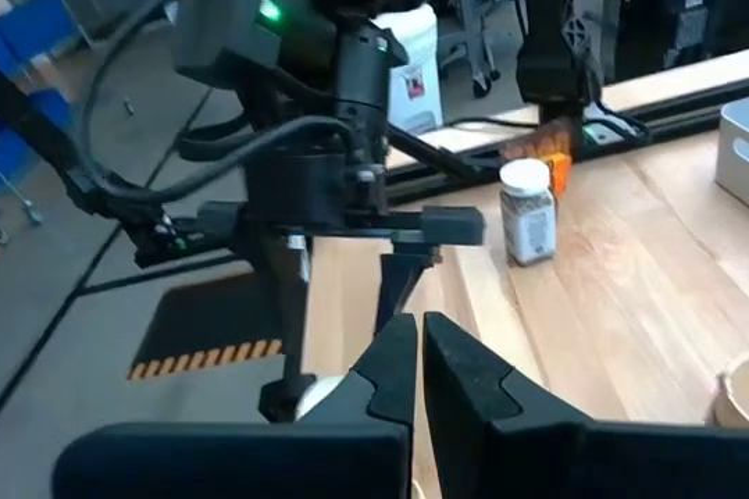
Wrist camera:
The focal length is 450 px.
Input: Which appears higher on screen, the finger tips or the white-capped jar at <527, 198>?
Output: the white-capped jar at <527, 198>
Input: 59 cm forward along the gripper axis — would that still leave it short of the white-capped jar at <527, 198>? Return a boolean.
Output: false
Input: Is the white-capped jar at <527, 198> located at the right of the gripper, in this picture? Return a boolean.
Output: true
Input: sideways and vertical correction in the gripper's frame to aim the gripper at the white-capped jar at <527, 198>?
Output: 13.6 cm to the right; 4.7 cm down
